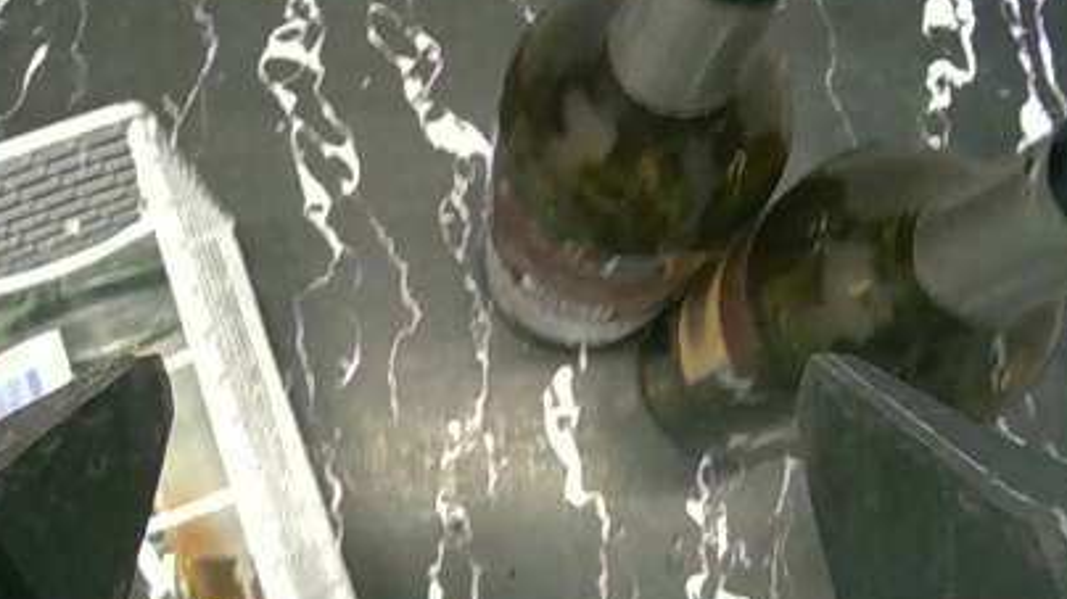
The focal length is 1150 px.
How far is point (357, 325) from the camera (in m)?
0.45
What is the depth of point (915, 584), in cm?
10.9
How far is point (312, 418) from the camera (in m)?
0.44
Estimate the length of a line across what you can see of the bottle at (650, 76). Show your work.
Real size ≈ 6.6 cm
Edges: (518, 50), (785, 104)
Apparent size = √((785 − 518)² + (104 − 50)²) = 272 px
